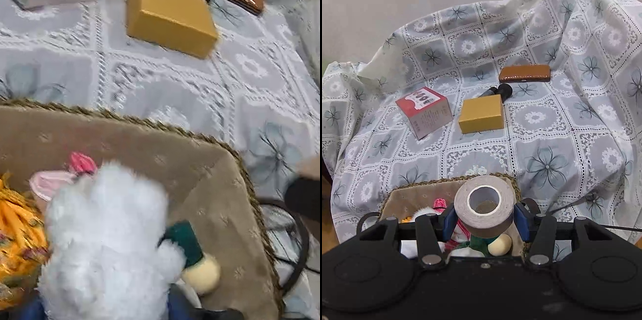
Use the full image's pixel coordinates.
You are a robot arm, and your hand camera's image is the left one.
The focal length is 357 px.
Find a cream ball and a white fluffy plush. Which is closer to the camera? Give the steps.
Cream ball: pixel (200, 270), depth: about 25.2 cm
White fluffy plush: pixel (107, 260), depth: about 13.0 cm
Depths: 13.0 < 25.2
Closer: white fluffy plush
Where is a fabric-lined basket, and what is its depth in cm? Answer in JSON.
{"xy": [9, 132], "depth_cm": 23.2}
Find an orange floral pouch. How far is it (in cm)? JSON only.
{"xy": [0, 242], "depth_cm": 21.0}
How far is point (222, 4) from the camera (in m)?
0.42
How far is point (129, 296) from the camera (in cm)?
12.3
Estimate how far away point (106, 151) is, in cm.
25.8
